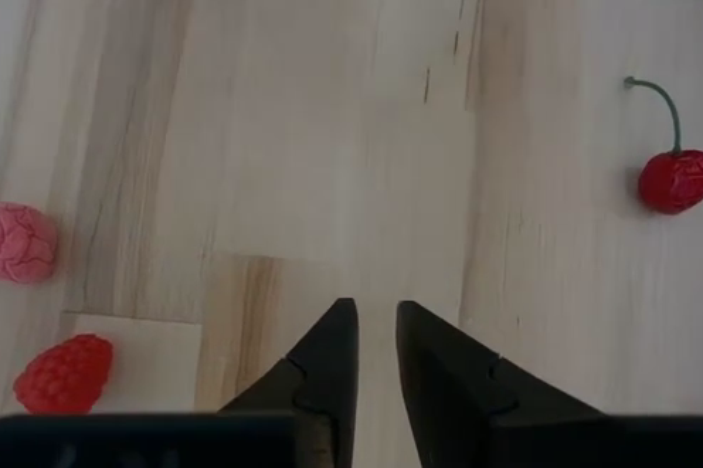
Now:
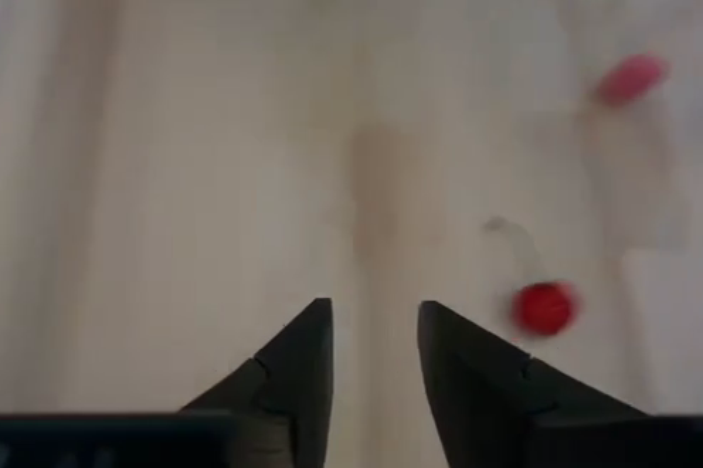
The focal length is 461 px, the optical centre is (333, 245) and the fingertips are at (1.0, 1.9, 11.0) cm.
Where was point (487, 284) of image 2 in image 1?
[614, 152]
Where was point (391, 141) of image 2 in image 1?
out of view
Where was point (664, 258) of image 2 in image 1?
out of view
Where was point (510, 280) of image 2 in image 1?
[641, 148]
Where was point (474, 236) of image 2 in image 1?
[605, 94]
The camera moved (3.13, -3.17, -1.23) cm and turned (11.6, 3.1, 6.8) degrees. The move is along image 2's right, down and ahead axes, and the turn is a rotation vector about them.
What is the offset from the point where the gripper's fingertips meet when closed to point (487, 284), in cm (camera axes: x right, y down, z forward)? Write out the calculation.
Match in image 1: (614, 152)
Lens distortion: small
Without the rotation = (614, 152) rotated by (-11.6, -3.1, -6.8) degrees = (567, 218)
Parallax in x = 567 - 487 = 80 px
Pixels from centre = 567 - 333 = 234 px
Depth = (focal length * move right - pixels from centre * move ahead) / parallax = (461 * 3.13 - 234 * (-1.23)) / 80 = (1442.93 - (-287.82)) / 80 = 1730.75 / 80 = 21.6 cm
Right of the camera = (x - centre x) * depth / focal length = (487 - 333) * 21.6 / 461 = 7.2 cm
Down from the camera = (y - centre y) * depth / focal length = (284 - 245) * 21.6 / 461 = 1.8 cm
From the fingertips = (right, down, depth) - fingertips = (7.2, 1.8, 21.6) - (1.0, 1.9, 11.0) = (6.2, -0.1, 10.6) cm
Between the fingers? no
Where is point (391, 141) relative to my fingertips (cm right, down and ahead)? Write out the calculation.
Match in image 1: out of view, so can't triangulate
Depth by eye: about 22.6 cm
Right of the camera = (x - centre x) * depth / focal length = (391 - 333) * 22.6 / 461 = 2.8 cm
Down from the camera = (y - centre y) * depth / focal length = (141 - 245) * 22.6 / 461 = -5.1 cm
From the fingertips = (right, down, depth) - fingertips = (2.8, -5.1, 22.6) - (1.0, 1.9, 11.0) = (1.8, -7.0, 11.6) cm
Between the fingers? no
